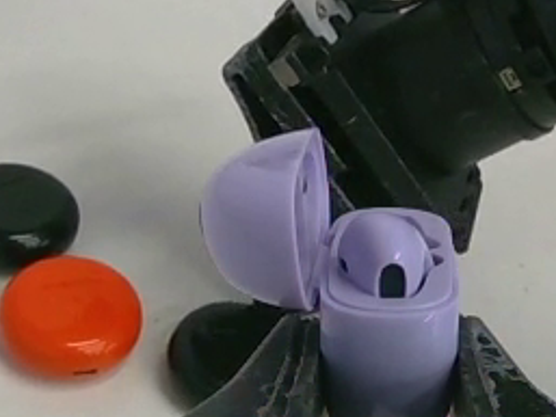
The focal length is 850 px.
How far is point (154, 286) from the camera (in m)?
0.341
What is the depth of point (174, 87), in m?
0.439
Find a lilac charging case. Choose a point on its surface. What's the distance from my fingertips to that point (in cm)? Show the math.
Where the fingertips would meet: pixel (390, 336), depth ~ 14.9 cm
Lilac charging case: pixel (373, 268), depth ~ 11.9 cm
Forward = object depth - fingertip depth = 11.9 - 14.9 = -3.0 cm
Right of the fingertips ~ -0.3 cm
Down from the fingertips ~ -1.3 cm
Distance = sqrt(forward**2 + right**2 + down**2) = sqrt((-3.0)**2 + (-0.3)**2 + (-1.3)**2) = 3.3 cm
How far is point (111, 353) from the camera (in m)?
0.294
